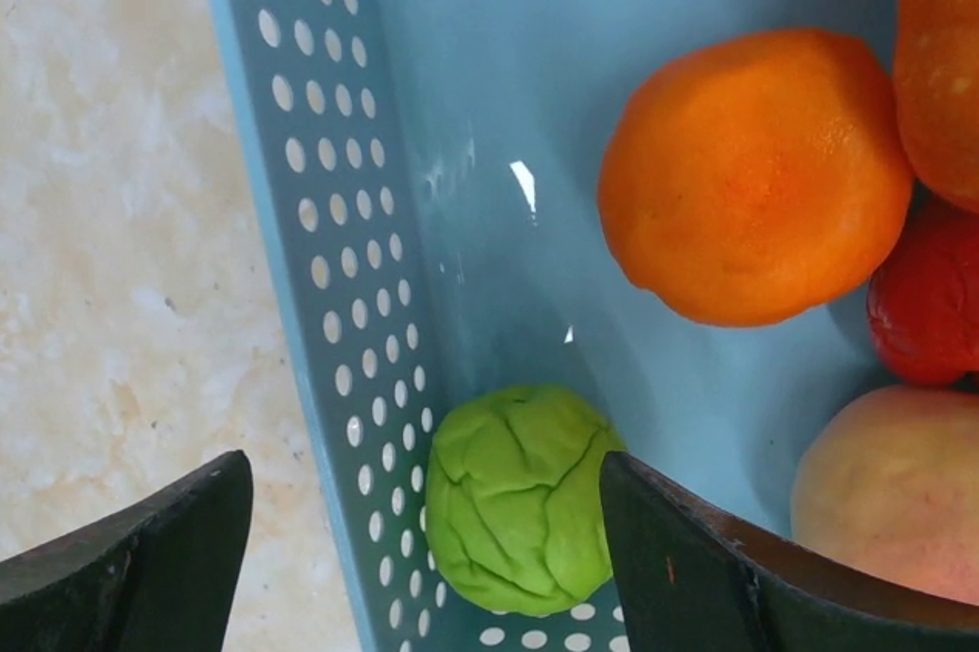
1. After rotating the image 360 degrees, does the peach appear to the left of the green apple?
no
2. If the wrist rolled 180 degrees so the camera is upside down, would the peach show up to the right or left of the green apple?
left
